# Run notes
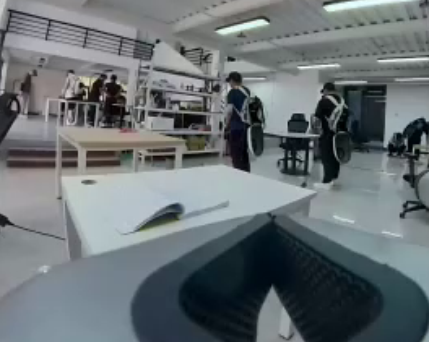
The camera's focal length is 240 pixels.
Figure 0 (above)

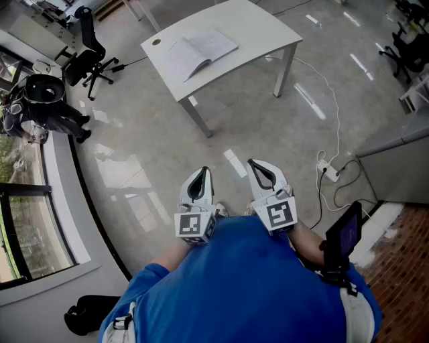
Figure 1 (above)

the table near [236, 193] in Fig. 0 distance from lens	0.94 m
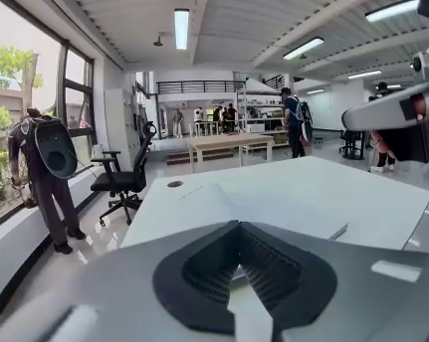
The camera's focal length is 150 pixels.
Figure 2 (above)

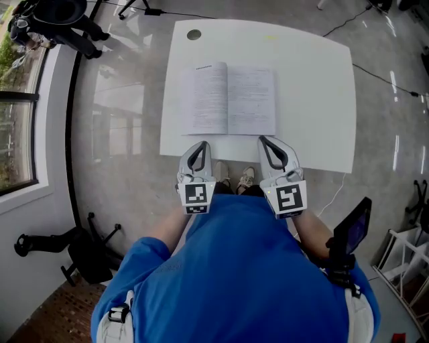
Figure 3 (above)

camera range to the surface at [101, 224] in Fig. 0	0.62 m
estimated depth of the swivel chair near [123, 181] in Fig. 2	1.51 m
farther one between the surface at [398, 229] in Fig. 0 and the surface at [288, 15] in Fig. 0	the surface at [288, 15] in Fig. 0
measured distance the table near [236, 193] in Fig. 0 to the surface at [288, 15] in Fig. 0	3.88 m
